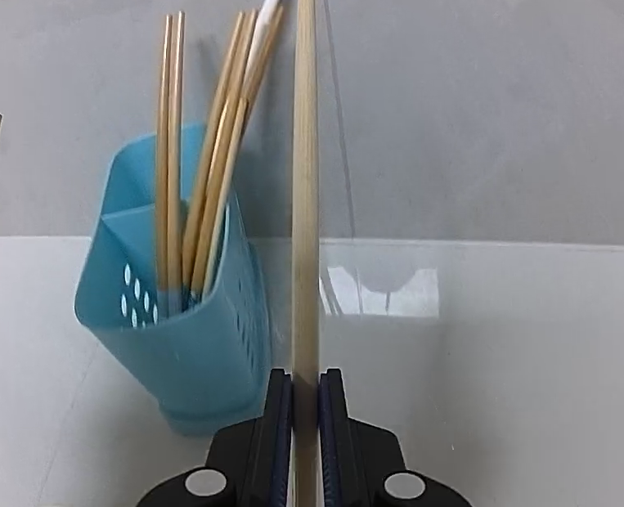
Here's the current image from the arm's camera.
Does pixel <486, 123> sit beyond the 58 centimetres mark from the camera?

no

In this picture, how far from the camera is pixel <227, 229>? Roughly is fine.

26 centimetres

Is it pixel <224, 51> or pixel <22, 336> that's farther from the camera?

pixel <22, 336>

Give me the depth of pixel <150, 423>. Roughly is fine.

32 centimetres

